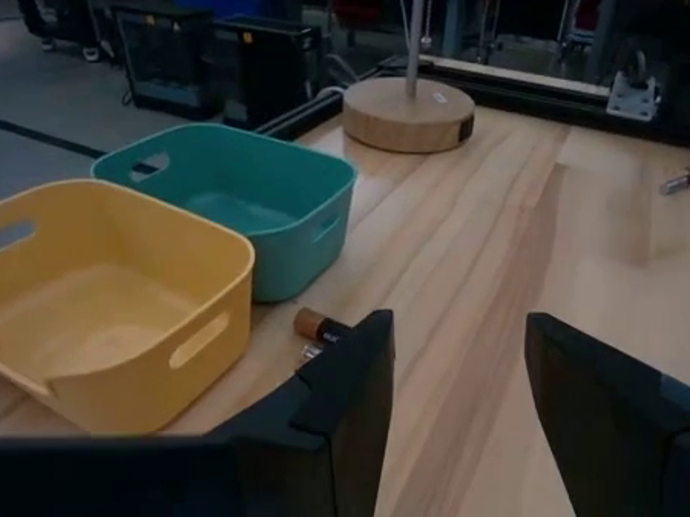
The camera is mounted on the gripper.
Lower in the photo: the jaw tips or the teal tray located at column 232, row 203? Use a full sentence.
The jaw tips are lower in the photo.
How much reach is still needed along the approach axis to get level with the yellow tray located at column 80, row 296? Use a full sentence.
The axial distance from the jaws to the yellow tray located at column 80, row 296 is 17 cm.
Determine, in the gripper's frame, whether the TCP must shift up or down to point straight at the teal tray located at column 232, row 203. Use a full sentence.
To aim directly at the teal tray located at column 232, row 203, the end effector must shift, in its own frame, down.
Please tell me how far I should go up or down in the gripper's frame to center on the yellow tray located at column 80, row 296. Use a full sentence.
In gripper coordinates, the vertical correction needed to align with the yellow tray located at column 80, row 296 is 7 cm down.
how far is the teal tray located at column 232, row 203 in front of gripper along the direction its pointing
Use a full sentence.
The forward offset of the teal tray located at column 232, row 203 from the gripper's fingertips along the tool axis is 28 cm.
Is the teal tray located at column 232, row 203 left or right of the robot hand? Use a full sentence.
The teal tray located at column 232, row 203 lies to the gripper's left.
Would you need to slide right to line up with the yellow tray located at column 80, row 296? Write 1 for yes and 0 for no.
0
